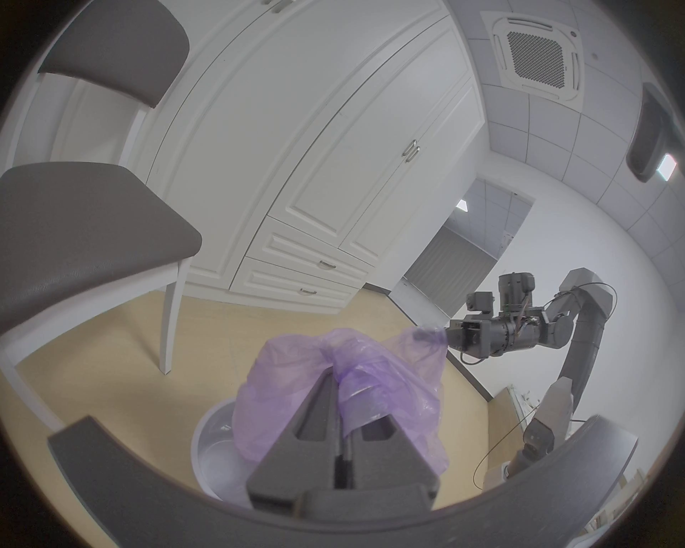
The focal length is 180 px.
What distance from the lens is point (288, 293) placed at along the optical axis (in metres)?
0.917

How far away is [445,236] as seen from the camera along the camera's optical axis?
17.461 feet

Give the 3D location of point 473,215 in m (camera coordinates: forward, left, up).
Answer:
(4.063, -3.435, 1.536)

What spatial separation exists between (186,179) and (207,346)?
53.4 centimetres

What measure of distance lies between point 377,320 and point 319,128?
1582mm

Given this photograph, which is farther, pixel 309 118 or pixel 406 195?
pixel 406 195

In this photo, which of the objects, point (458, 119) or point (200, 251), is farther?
point (458, 119)

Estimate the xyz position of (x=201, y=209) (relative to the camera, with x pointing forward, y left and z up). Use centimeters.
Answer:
(47.2, 44.0, 20.3)

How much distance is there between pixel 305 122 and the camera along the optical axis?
0.475 metres

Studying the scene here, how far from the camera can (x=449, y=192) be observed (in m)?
2.138

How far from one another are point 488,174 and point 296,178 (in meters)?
3.032

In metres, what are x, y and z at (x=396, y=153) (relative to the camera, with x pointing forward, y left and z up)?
(0.723, -0.243, 0.547)

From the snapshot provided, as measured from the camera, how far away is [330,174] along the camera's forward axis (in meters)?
0.643

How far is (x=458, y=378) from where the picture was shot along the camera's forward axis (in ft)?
5.584

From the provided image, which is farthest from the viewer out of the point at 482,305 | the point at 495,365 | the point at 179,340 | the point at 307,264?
the point at 495,365

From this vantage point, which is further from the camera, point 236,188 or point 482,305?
point 236,188

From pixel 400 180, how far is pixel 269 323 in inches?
37.25

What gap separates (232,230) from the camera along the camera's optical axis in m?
0.573

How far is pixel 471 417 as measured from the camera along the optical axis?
3.623 ft

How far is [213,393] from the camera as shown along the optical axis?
40.9cm

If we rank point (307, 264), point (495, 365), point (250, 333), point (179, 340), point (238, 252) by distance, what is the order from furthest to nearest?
point (495, 365) → point (307, 264) → point (250, 333) → point (238, 252) → point (179, 340)

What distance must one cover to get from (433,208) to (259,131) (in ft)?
7.500

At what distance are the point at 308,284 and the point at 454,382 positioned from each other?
5.965 feet
